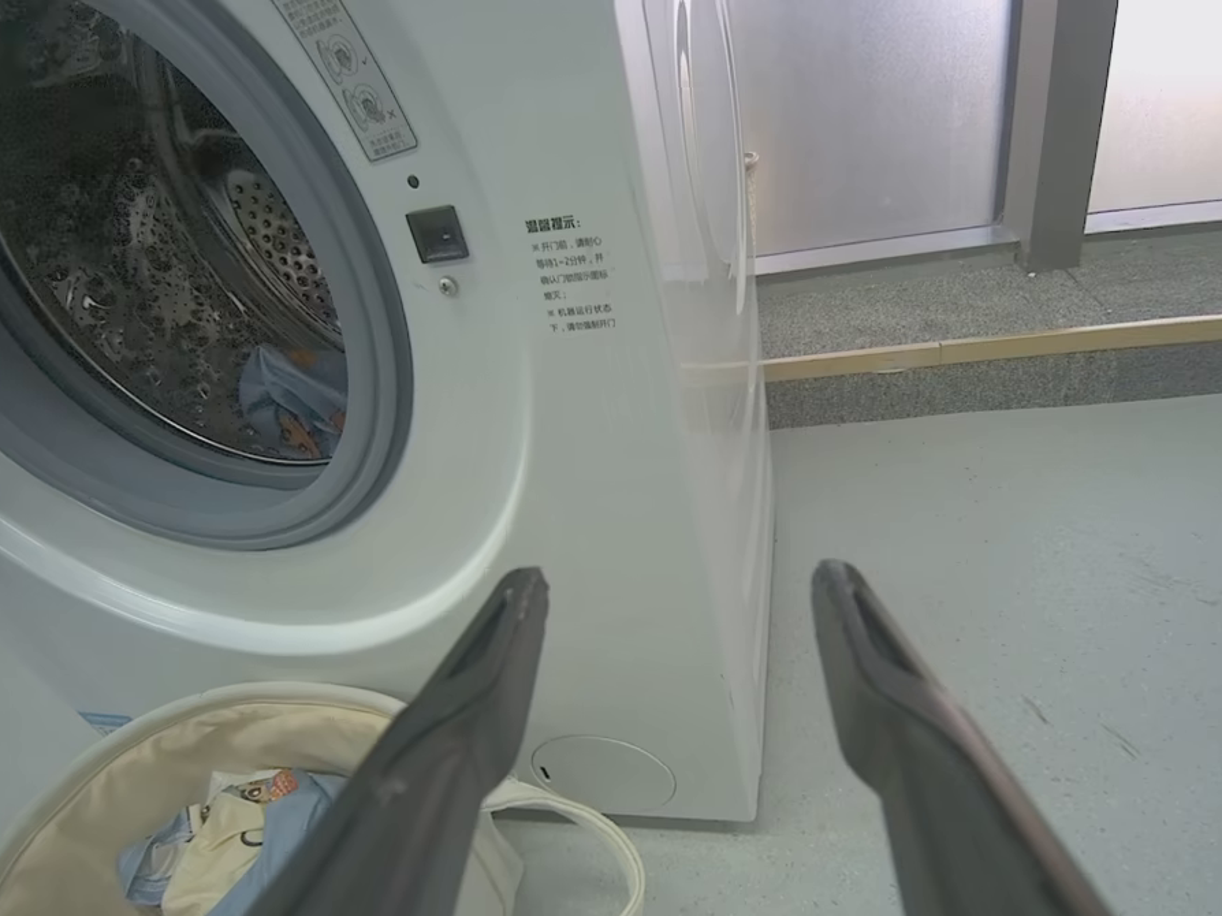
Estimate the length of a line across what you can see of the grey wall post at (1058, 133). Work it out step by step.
Actual size: about 13.6 cm
Edges: (1010, 130), (1098, 137)
Size in the image = sqrt((1098 - 1010)^2 + (137 - 130)^2) = 88 px
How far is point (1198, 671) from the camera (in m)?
0.609
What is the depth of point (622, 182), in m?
0.253
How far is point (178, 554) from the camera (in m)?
0.452
